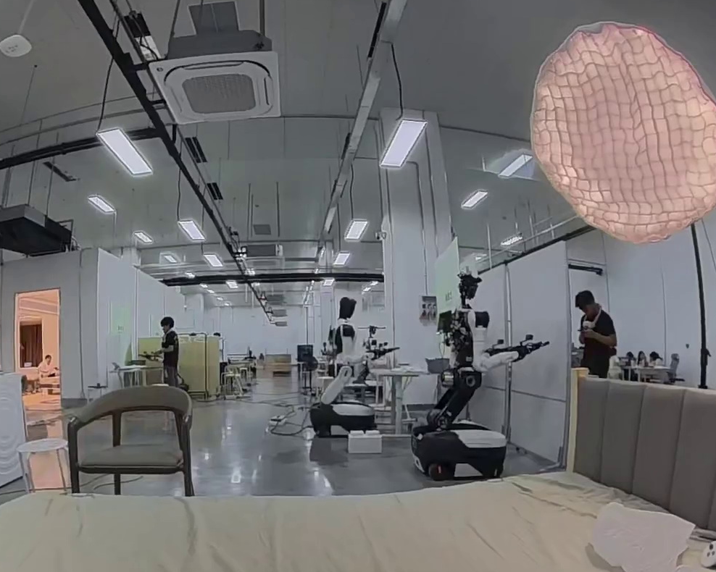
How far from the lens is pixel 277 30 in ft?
15.985

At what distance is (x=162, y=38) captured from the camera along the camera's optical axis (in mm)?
4678

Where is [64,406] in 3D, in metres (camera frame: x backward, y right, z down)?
(-5.896, -5.290, 1.961)

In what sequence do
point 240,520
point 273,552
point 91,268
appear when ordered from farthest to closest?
1. point 91,268
2. point 240,520
3. point 273,552

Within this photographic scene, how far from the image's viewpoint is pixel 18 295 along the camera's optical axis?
6191 millimetres

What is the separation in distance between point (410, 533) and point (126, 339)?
7.826 meters

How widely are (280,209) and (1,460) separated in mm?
7696

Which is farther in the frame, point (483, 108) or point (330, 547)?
point (483, 108)

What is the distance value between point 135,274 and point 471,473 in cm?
746.6

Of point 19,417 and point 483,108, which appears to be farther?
point 483,108

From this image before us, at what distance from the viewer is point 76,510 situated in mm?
852

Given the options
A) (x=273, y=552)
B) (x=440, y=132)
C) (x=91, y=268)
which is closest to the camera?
(x=273, y=552)

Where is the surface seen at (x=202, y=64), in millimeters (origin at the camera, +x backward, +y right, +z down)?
(-2975, -1147, -1900)

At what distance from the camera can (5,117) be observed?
195.73 inches

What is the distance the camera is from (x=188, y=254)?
26.352ft

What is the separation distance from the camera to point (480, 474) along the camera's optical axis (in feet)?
9.032

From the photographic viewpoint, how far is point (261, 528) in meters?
0.873

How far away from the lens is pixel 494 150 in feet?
26.200

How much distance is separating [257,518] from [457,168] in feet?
26.976

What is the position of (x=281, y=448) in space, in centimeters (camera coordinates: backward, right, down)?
(-380.0, -74.2, 160.8)

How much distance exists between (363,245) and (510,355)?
594.4 cm

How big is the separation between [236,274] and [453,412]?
6.247 meters

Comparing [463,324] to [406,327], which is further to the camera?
[406,327]
